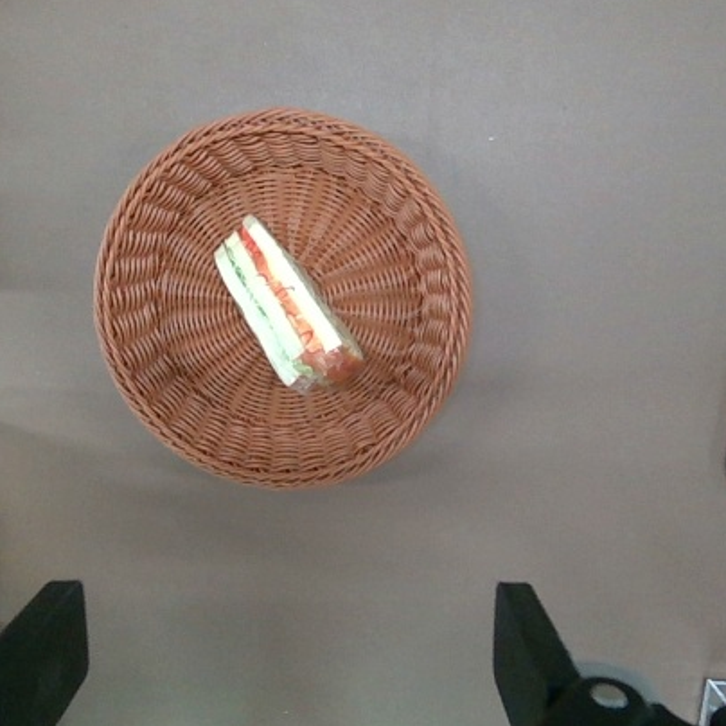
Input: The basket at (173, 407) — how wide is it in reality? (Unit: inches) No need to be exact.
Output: 11in
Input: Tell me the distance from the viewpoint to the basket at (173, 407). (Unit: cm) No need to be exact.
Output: 58cm
